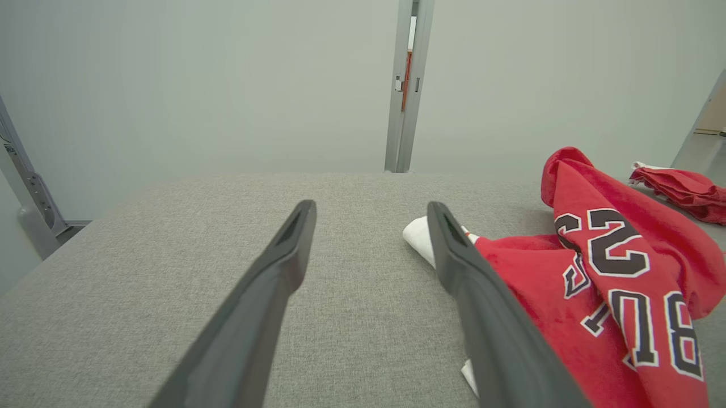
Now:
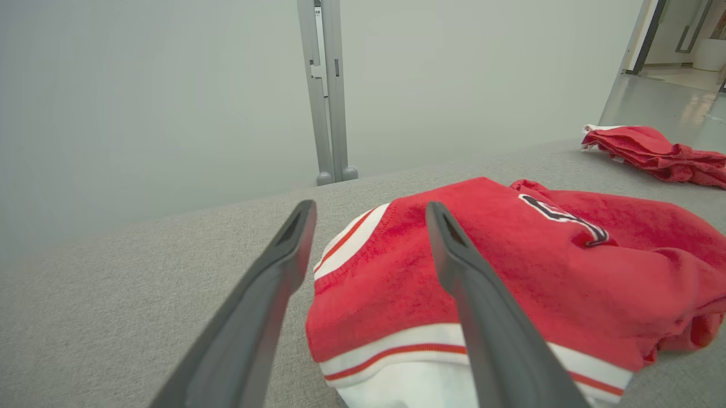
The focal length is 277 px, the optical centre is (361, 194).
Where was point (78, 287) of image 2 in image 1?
[226, 197]
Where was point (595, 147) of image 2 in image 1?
[642, 183]
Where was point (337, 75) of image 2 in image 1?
[416, 90]
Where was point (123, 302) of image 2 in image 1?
[259, 209]
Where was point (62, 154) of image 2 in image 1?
[200, 119]
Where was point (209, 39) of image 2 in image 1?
[324, 50]
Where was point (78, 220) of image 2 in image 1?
[195, 171]
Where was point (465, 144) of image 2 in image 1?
[521, 171]
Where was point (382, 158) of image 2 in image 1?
[440, 169]
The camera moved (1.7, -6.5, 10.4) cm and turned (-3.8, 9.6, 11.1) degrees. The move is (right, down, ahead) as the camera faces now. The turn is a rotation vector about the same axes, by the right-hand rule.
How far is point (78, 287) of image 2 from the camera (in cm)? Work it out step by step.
Same point in image 1: (226, 197)
Lens distortion: too large to triangulate
Depth ~ 24.4 cm
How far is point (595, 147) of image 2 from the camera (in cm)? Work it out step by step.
Same point in image 1: (642, 183)
Lens distortion: too large to triangulate
Depth ~ 49.2 cm
